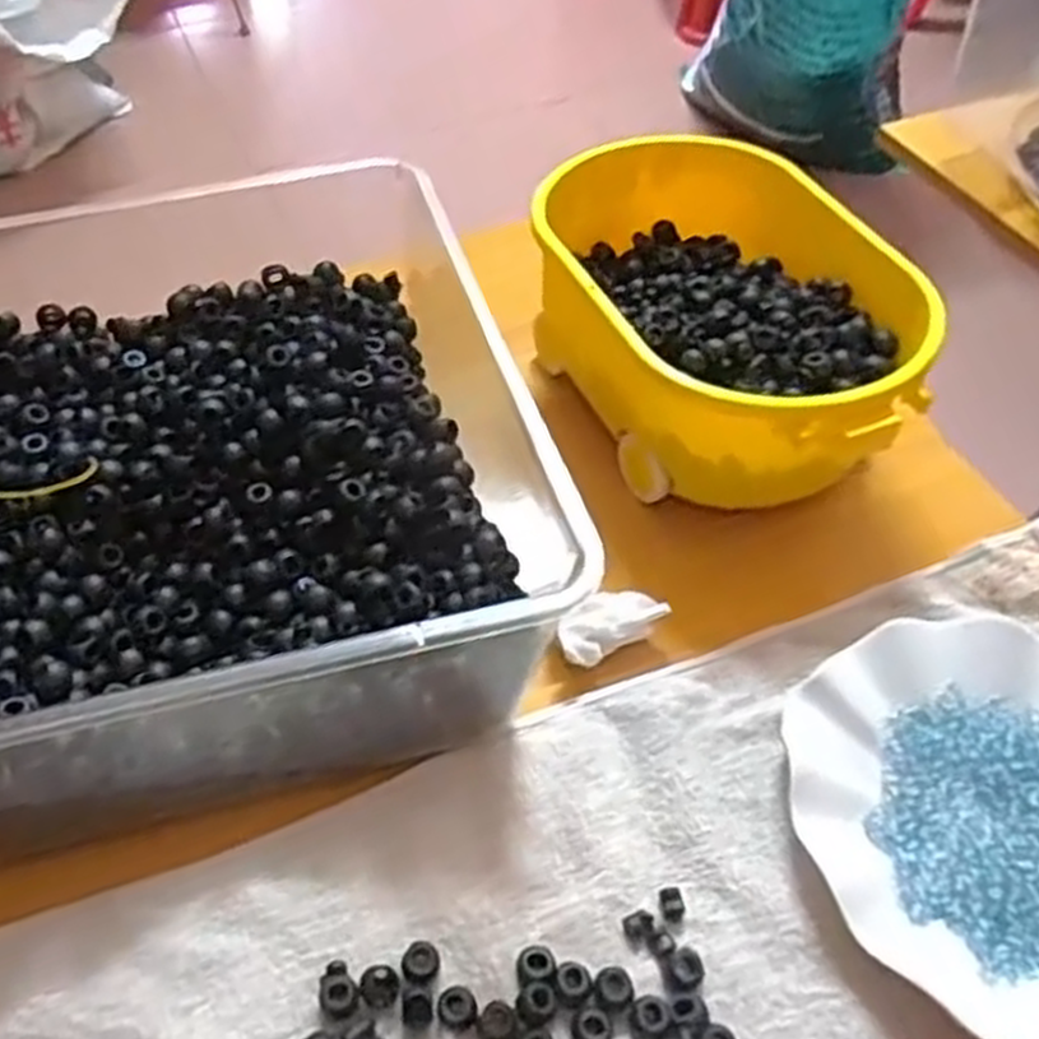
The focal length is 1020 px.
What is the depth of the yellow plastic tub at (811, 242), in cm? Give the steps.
Edge pixels: (534, 323), (947, 320)
True span ≈ 23.2 cm
Span in pixels = √((947 - 534)² + (323 - 320)²) = 413 px
Depth = focal length × true span / span in pixels = 1020 × 23.2 / 413 = 57.3 cm
